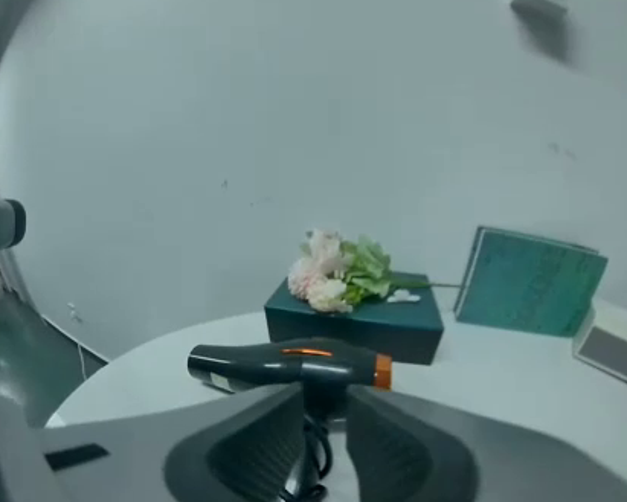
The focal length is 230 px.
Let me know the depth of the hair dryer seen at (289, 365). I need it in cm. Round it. About 19 cm
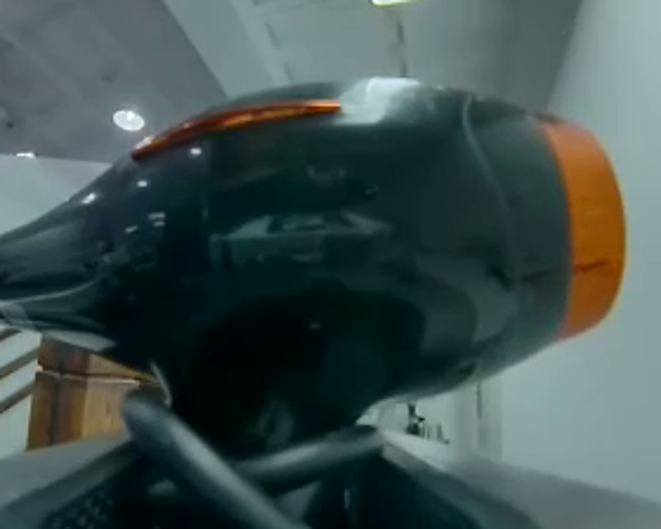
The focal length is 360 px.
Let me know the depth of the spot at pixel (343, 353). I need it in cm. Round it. About 8 cm
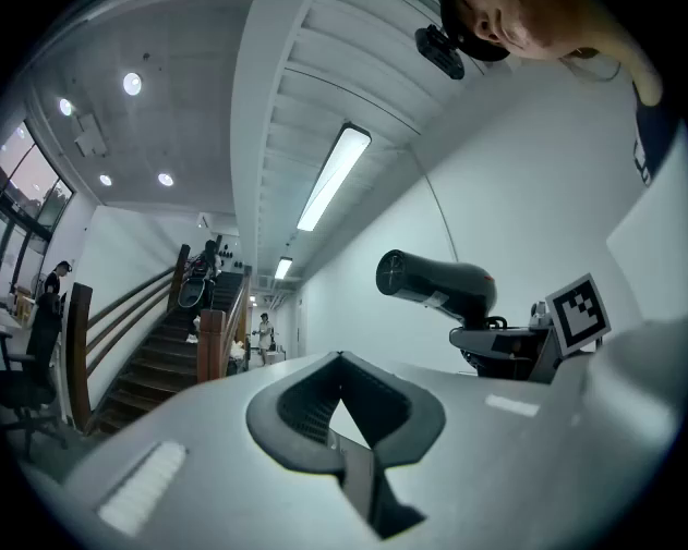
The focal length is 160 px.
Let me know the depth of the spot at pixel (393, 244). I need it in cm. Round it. About 131 cm
